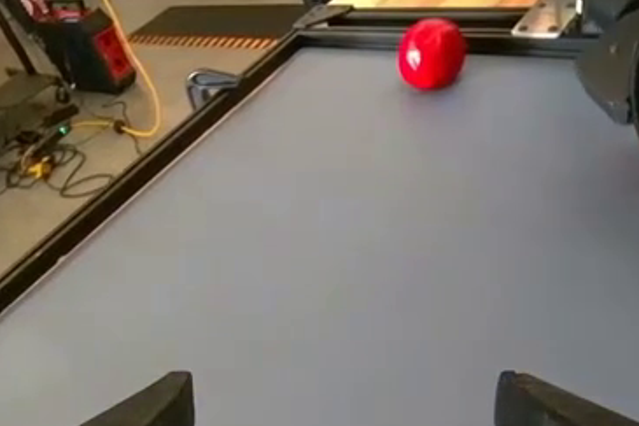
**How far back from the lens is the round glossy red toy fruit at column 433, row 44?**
About 57 centimeters.

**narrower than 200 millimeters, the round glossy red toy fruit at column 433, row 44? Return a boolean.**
True

